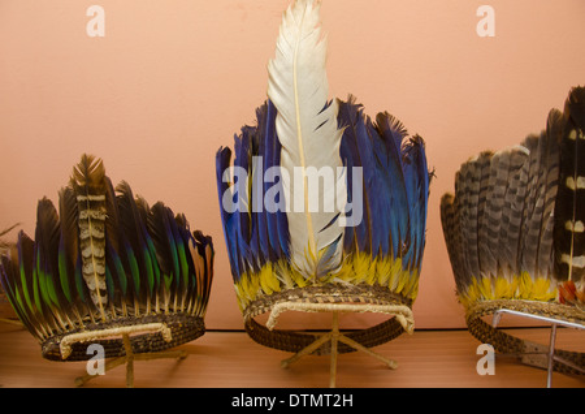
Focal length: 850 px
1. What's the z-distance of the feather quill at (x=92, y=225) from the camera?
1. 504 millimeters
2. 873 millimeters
2
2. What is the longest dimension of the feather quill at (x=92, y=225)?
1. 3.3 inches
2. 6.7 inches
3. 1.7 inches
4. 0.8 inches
2
